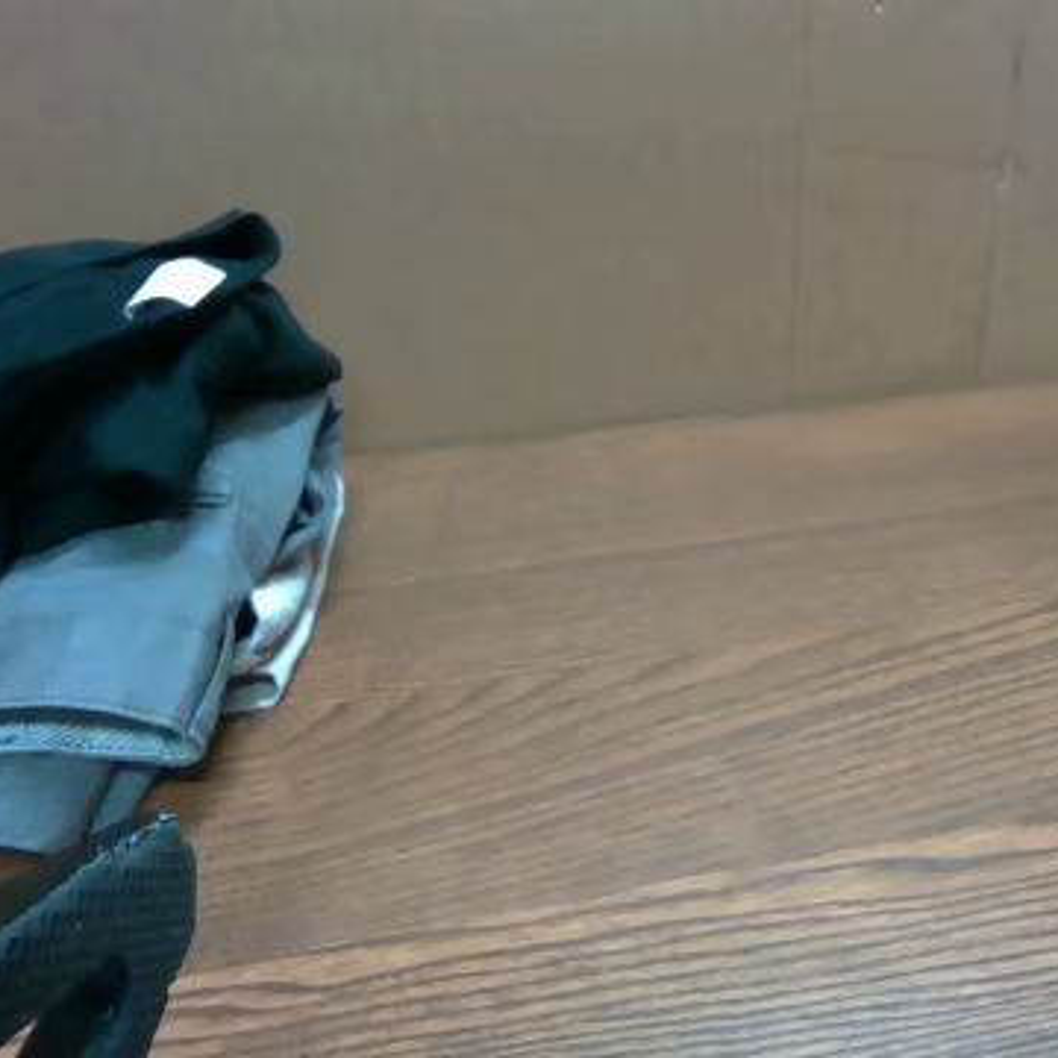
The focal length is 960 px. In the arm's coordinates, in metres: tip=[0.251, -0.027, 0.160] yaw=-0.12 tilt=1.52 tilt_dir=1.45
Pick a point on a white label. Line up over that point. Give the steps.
White label: at (183, 280)
Where the gripper would land: below the image
Error right in the image ≈ -0.177 m
Error up in the image ≈ 0.293 m
Image right, in the arm's axes = (cos(yaw), sin(yaw)) = (cos(-0.12), sin(-0.12)) = (0.993, -0.120)
Image up, in the arm's axes = (-sin(yaw), cos(yaw)) = (0.120, 0.993)
Move = error right × image right + error up × image up = -0.177 × (0.993, -0.120) + 0.293 × (0.120, 0.993) = (-0.141, 0.312) m
Target = tip + move = (0.251, -0.027) + (-0.141, 0.312) = (0.110, 0.285) m
Length of the move = √((-0.141)² + 0.312²) = 0.342 m
Lined up to begin with (within 0.02 m)? 0.342 ≥ 0.02, so no
